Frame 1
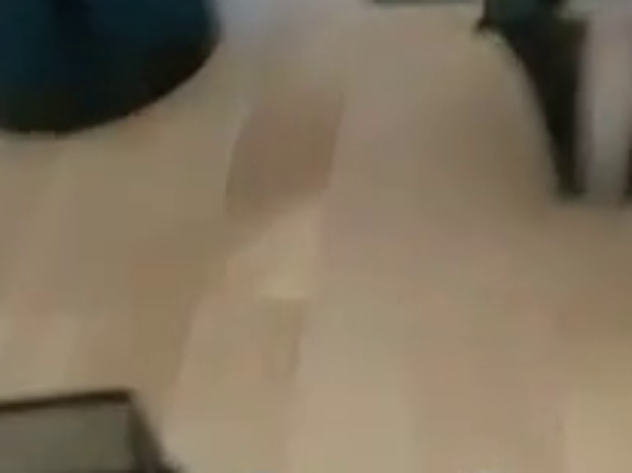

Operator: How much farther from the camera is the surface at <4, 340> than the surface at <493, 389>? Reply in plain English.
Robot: Relative to the surface at <493, 389>, the surface at <4, 340> is further back by 2.4 in.
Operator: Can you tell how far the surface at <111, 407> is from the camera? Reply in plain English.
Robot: The range from the camera to the surface at <111, 407> is 12.0 in.
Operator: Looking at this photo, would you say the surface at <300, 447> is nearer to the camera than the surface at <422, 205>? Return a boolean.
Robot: true
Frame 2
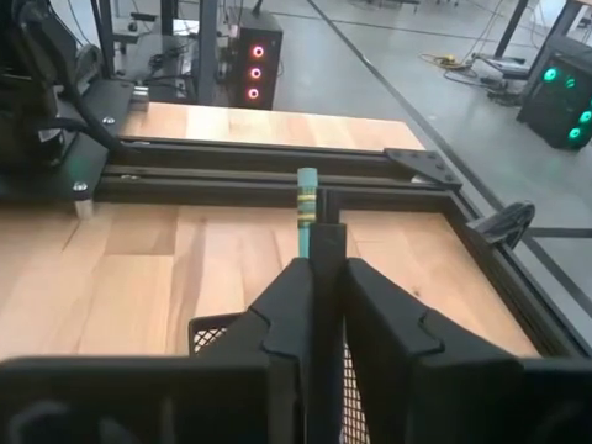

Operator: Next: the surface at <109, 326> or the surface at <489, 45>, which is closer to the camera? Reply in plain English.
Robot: Between the surface at <109, 326> and the surface at <489, 45>, the one that comes first in depth is the surface at <109, 326>.
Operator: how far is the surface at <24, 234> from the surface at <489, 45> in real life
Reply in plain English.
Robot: A straight line from the surface at <489, 45> to the surface at <24, 234> would be 190.5 in long.
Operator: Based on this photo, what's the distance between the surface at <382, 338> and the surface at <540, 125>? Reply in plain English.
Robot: The estimated distance from the surface at <540, 125> to the surface at <382, 338> is 137.1 in.
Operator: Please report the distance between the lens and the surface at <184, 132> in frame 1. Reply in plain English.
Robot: The picture puts the surface at <184, 132> in frame 1 at a depth of 19.4 in.
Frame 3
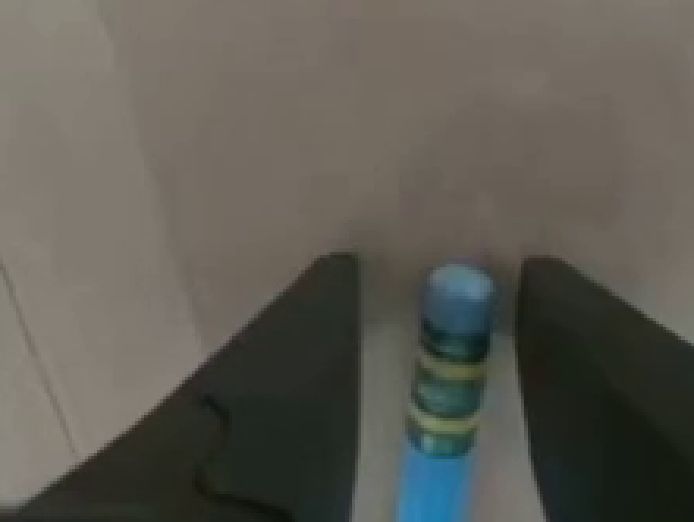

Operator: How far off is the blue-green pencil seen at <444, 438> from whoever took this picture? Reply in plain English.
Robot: In this image, the depth of the blue-green pencil seen at <444, 438> is roughly 4.2 in.
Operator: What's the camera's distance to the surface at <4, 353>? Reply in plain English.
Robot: Looking through the camera, the surface at <4, 353> is about 4.1 in away.
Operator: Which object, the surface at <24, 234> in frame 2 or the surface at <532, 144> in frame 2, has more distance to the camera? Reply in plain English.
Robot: Of the surface at <24, 234> in frame 2 and the surface at <532, 144> in frame 2, the more remote from the camera is the surface at <532, 144> in frame 2.
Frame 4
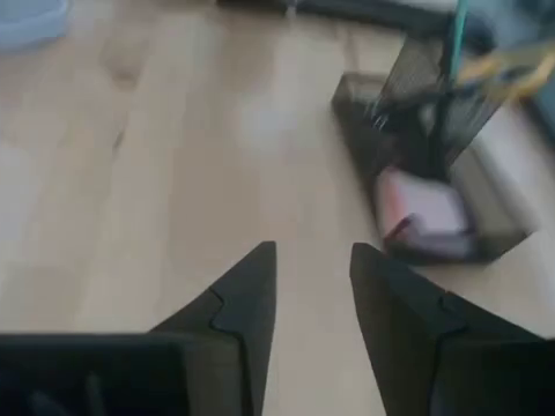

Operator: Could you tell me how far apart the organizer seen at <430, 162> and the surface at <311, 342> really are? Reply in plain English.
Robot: Taking depth into account, the organizer seen at <430, 162> and the surface at <311, 342> are 8.2 in apart.
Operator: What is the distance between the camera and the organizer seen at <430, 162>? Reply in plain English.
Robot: Looking through the camera, the organizer seen at <430, 162> is about 13.9 in away.
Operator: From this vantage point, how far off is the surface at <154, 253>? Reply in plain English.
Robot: The distance from the camera to the surface at <154, 253> comes out to 10.3 in.
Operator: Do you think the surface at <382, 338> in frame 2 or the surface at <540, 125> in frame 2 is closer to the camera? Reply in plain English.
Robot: Depth-wise, of the surface at <382, 338> in frame 2 and the surface at <540, 125> in frame 2, the nearer is the surface at <382, 338> in frame 2.
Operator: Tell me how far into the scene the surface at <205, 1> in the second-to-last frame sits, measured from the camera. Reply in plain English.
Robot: The camera sees the surface at <205, 1> in the second-to-last frame at a depth of 3.5 in.
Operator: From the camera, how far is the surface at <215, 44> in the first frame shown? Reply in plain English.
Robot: Measured from the camera, the surface at <215, 44> in the first frame shown is 21.5 in away.
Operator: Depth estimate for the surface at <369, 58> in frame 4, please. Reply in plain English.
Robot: Measured from the camera, the surface at <369, 58> in frame 4 is 19.0 in away.
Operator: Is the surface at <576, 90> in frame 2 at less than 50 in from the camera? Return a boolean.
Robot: false
